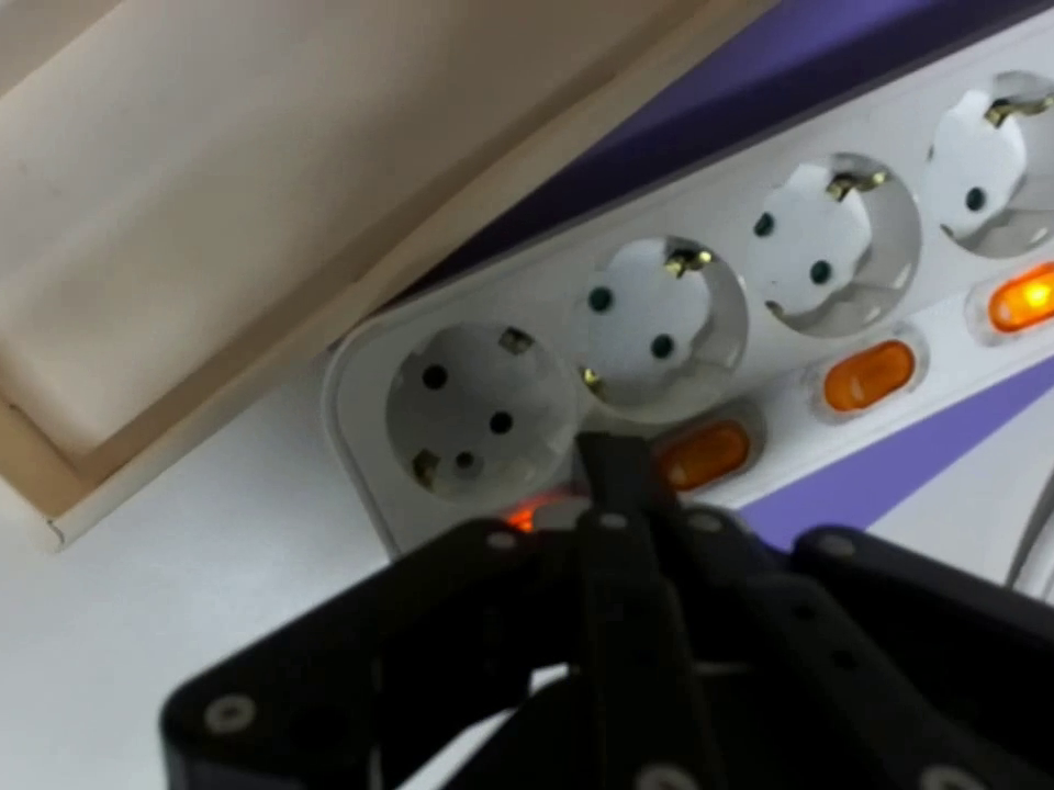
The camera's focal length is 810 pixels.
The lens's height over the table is 200 mm.
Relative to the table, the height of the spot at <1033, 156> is 25 mm.
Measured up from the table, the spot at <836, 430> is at 36 mm.
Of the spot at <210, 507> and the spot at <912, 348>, the spot at <912, 348> is higher.
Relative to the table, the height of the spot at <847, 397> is 36 mm.
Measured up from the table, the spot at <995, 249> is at 32 mm.
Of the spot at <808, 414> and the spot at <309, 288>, the spot at <808, 414> is higher.
